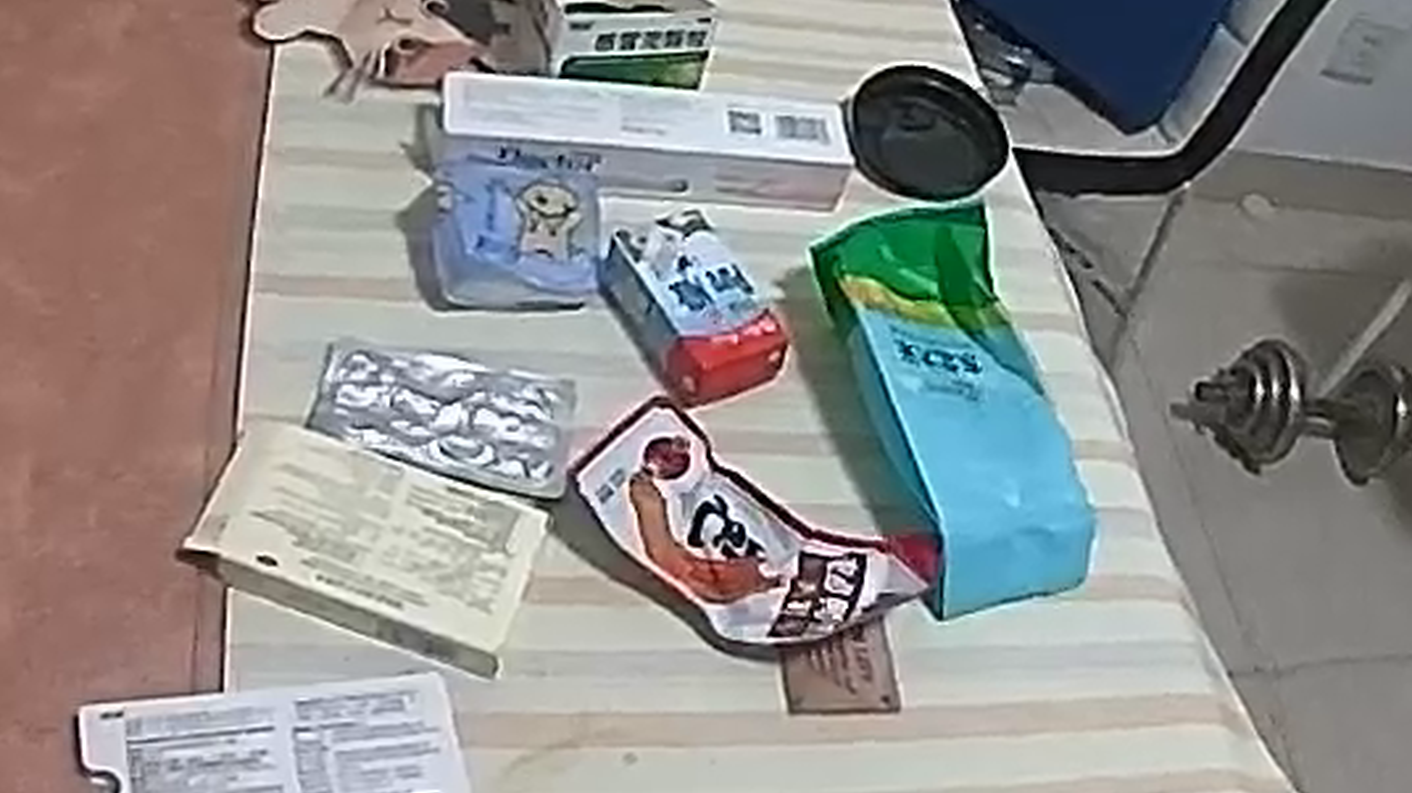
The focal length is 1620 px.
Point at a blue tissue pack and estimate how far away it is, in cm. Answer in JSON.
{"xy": [520, 222], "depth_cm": 76.5}
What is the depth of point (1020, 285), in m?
0.890
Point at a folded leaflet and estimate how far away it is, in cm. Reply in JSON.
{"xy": [375, 544], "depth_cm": 64.8}
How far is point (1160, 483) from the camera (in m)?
1.879
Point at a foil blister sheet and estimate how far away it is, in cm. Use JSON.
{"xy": [446, 412], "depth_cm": 71.7}
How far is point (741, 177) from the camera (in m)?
0.851
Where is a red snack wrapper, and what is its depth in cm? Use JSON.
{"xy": [731, 544], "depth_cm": 70.4}
